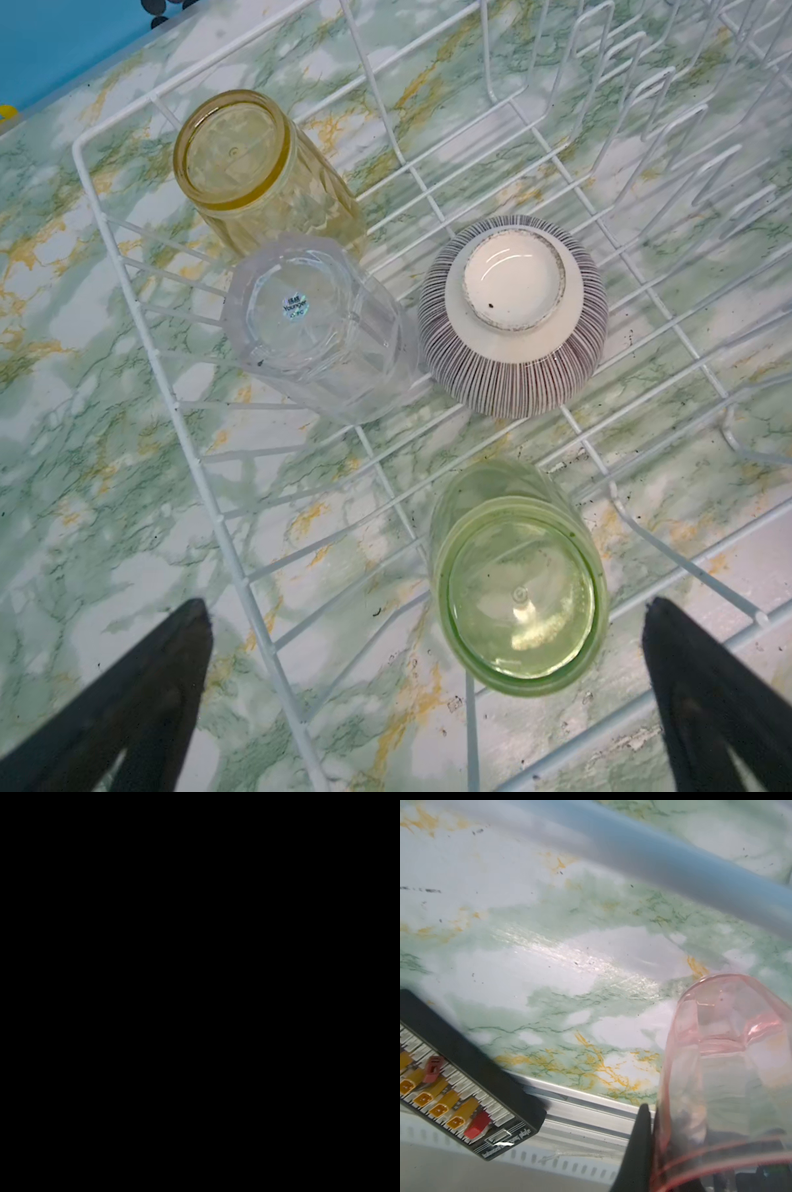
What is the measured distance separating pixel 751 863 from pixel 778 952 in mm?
55

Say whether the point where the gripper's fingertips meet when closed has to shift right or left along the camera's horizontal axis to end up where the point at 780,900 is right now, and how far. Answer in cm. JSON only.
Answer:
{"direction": "right", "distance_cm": 8.2}

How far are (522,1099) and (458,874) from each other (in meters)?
0.162

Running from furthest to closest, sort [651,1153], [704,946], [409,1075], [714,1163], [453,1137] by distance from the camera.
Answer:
1. [453,1137]
2. [409,1075]
3. [704,946]
4. [714,1163]
5. [651,1153]

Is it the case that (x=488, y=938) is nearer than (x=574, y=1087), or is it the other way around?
(x=488, y=938)

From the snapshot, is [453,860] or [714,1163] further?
[453,860]

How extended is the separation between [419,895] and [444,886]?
17 mm

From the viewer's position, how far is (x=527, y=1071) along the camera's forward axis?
0.689 ft

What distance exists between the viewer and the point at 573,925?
0.470 ft

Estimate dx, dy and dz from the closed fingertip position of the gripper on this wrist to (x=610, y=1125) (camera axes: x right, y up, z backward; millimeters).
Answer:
(-7, -71, -129)

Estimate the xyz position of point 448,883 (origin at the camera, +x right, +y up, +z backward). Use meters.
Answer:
(-0.081, 0.061, -0.152)

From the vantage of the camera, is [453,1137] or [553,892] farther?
[453,1137]

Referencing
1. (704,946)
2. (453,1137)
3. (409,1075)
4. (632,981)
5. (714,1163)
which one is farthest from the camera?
(453,1137)

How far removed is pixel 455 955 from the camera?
0.173 metres

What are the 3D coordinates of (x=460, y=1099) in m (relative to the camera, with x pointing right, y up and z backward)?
(-0.099, -0.075, -0.205)

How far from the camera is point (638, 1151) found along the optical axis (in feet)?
0.216

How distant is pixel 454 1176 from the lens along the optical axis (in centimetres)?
30.5

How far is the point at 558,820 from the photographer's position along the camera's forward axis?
121 mm

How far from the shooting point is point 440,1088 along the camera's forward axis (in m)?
0.200

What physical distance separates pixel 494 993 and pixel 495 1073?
0.067 meters

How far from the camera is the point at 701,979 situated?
0.136 meters

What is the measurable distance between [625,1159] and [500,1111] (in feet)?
0.556

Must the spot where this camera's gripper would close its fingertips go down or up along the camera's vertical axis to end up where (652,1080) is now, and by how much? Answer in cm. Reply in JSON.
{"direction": "down", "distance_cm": 2.1}

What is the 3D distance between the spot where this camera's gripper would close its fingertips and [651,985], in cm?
7.9

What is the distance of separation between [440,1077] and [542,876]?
15.9 centimetres

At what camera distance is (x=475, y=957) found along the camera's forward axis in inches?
6.70

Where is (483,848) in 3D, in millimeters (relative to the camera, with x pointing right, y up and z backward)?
(-58, 76, -138)
